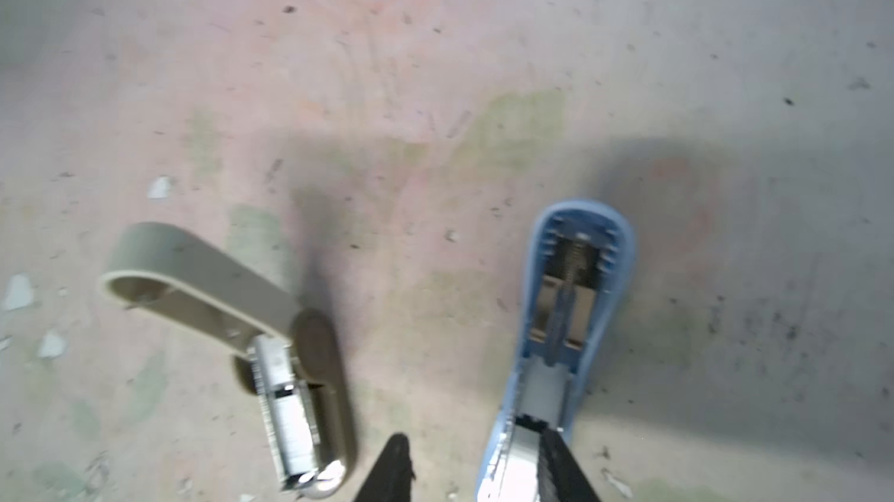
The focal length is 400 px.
Question: After a horizontal flip of the picture, which one should I tell a viewer is the leftmost, the beige stapler near (211,285) or the blue stapler near (573,297)?
(A) the beige stapler (B) the blue stapler
Answer: B

Question: Along the camera's left-right direction, which way would the blue stapler near (573,297) have to move to get farther from the beige stapler near (211,285): left or right?
(A) left (B) right
Answer: B

